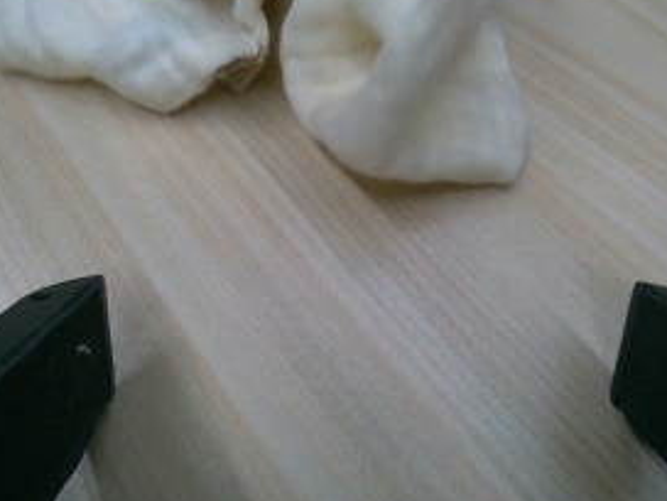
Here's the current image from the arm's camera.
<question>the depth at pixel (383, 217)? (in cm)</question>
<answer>about 11.5 cm</answer>
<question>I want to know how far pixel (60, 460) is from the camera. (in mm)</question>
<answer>about 63 mm</answer>
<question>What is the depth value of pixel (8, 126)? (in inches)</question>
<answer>about 4.9 in</answer>
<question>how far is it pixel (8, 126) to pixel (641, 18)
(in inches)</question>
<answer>about 6.5 in</answer>
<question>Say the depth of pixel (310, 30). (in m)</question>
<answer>about 0.095 m</answer>
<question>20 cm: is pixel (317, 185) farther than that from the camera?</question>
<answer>no</answer>
